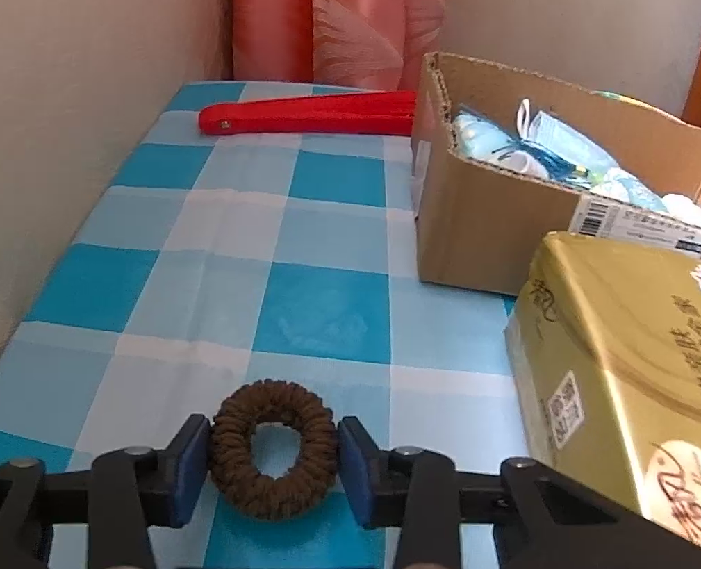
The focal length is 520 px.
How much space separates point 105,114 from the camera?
0.268 metres

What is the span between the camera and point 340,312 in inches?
8.78

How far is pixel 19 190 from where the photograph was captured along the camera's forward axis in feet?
0.625

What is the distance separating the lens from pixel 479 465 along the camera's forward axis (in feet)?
0.570

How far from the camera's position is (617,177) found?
0.856 ft

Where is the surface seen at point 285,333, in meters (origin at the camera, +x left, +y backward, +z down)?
(0.026, -0.211, 0.020)

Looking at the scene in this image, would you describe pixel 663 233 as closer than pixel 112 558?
No

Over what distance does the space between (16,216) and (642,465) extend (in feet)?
0.804

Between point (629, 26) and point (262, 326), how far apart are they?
3.829 feet

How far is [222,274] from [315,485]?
0.126 m

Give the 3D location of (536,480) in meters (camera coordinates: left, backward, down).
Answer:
(-0.036, -0.089, 0.036)

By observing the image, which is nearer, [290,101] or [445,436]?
[445,436]

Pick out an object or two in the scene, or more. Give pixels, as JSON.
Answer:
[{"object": "brown hair tie", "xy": [272, 448]}]

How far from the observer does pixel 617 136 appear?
303mm

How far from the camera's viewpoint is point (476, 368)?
0.680 feet

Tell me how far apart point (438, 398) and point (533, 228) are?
8.0cm

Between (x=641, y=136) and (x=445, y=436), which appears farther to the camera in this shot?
(x=641, y=136)

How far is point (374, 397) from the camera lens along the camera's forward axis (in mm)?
192
